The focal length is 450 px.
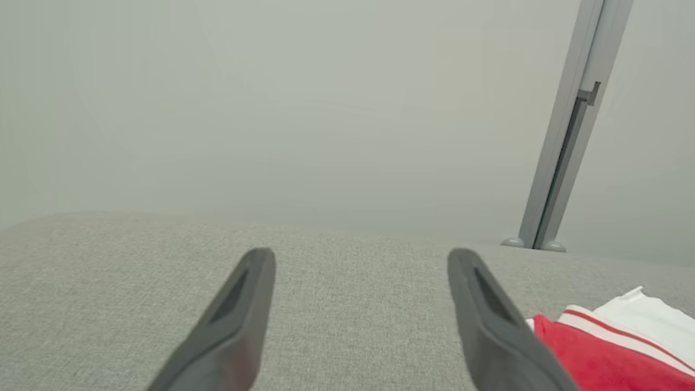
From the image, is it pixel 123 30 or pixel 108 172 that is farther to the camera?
pixel 108 172

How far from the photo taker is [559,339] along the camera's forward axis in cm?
26.9

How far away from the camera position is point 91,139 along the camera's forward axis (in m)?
0.761

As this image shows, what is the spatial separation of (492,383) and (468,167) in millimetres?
650

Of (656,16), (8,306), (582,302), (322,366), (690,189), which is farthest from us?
(690,189)

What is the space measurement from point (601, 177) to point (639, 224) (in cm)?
11.2

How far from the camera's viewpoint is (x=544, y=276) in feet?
1.260

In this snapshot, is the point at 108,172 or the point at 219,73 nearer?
the point at 219,73

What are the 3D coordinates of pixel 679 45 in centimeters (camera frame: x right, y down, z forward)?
(45.7, -20.8, 60.4)

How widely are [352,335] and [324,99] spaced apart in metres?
0.462

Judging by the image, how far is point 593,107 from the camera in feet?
2.133

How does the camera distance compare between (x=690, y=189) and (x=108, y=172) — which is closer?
(x=690, y=189)

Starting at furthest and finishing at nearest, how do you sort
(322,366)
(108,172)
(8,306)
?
(108,172) → (8,306) → (322,366)

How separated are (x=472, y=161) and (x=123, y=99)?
0.549 meters

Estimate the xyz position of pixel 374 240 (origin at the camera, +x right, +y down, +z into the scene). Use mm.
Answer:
(27, 45, 440)

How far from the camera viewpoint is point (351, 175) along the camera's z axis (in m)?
0.730

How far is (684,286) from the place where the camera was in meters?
0.387

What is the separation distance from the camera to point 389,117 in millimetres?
689

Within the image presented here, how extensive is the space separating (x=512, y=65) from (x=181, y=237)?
49.5cm

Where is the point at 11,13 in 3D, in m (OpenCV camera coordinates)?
(-0.495, -0.268, 0.698)

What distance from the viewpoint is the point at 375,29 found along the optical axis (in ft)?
2.119

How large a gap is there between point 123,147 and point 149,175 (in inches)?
2.28

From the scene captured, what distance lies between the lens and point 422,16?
2.074 feet
